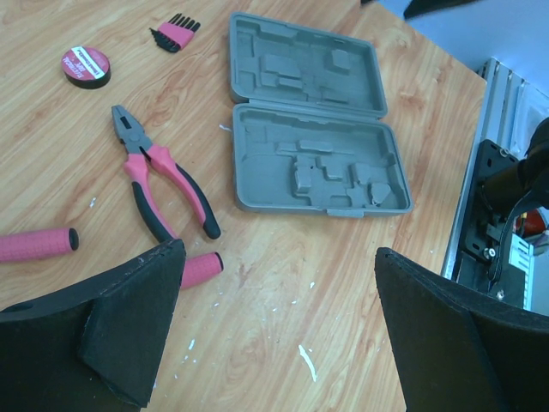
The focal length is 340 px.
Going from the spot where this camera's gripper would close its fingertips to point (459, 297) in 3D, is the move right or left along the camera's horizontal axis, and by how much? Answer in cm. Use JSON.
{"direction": "right", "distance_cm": 4.8}

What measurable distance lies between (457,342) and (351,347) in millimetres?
270

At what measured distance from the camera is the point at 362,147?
414 millimetres

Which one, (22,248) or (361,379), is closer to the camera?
(22,248)

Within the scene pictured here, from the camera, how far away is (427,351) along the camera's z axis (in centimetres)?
9.4

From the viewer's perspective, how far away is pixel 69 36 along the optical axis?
0.346 m

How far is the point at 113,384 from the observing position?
0.090 m

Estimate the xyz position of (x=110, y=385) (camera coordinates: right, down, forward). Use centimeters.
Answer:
(-4.5, 4.7, 8.9)

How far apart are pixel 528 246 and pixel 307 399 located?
14.96 inches

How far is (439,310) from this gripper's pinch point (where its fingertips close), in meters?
0.076

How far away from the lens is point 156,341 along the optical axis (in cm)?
12.0

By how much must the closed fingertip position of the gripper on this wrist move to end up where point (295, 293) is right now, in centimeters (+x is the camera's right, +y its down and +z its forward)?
(1.6, 6.4, 17.8)

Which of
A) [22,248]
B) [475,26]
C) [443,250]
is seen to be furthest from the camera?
[475,26]

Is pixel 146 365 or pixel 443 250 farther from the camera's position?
pixel 443 250

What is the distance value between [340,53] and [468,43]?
33.1 cm

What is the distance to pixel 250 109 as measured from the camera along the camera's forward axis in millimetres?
364

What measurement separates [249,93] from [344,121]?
0.121 metres

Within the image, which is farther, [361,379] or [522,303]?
[522,303]

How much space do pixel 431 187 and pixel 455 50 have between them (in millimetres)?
355

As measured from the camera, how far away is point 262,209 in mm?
330

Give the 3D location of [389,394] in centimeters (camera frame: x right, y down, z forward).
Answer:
(10.7, 18.0, 32.2)

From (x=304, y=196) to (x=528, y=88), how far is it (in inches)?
21.28

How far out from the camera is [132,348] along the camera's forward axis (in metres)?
0.101

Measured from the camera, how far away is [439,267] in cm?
39.7

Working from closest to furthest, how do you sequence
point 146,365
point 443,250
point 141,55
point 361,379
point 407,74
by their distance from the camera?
1. point 146,365
2. point 361,379
3. point 141,55
4. point 443,250
5. point 407,74

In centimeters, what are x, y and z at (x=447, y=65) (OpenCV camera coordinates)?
(27.9, -23.9, 55.3)

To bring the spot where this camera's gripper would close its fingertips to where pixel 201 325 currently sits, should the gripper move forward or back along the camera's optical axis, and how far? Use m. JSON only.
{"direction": "forward", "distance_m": 0.140}
